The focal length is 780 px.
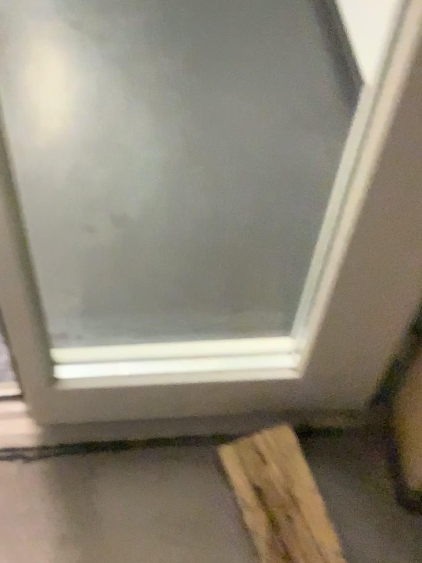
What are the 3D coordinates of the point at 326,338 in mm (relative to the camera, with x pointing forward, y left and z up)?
(1124, -163, -81)

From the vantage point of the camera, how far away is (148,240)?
1472 mm

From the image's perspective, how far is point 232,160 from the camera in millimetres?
1599

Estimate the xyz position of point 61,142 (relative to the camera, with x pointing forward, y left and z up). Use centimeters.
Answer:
(162, 32, 29)

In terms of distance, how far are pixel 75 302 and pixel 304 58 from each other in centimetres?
82

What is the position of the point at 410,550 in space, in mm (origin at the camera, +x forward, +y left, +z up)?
(1178, -289, -389)

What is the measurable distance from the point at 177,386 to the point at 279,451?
0.18 meters

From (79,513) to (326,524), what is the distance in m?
0.36

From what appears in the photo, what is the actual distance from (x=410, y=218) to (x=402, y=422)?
406 millimetres

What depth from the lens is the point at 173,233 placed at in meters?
1.48

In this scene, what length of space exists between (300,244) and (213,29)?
0.67 m

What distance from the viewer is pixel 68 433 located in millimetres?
1229

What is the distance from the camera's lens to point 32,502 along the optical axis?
3.87ft

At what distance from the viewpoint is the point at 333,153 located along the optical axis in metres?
1.62

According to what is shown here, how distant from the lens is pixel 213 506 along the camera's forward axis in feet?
3.92

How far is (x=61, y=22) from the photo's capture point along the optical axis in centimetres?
182

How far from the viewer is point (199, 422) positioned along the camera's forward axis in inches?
48.6
